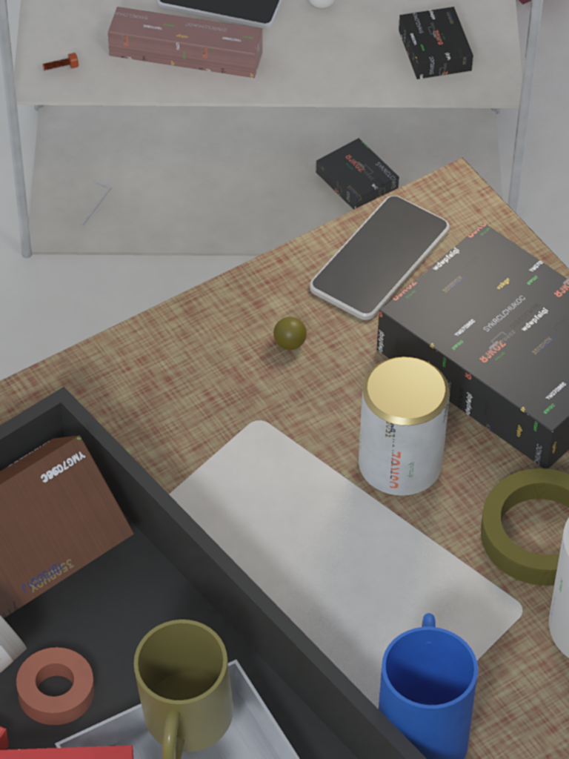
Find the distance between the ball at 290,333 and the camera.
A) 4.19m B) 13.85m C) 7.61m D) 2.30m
D)
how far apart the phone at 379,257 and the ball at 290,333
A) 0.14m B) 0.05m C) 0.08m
A)
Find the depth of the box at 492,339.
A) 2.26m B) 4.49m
A)
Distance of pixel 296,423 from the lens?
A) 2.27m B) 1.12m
A)
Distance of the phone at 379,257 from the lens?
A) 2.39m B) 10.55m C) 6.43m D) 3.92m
A)
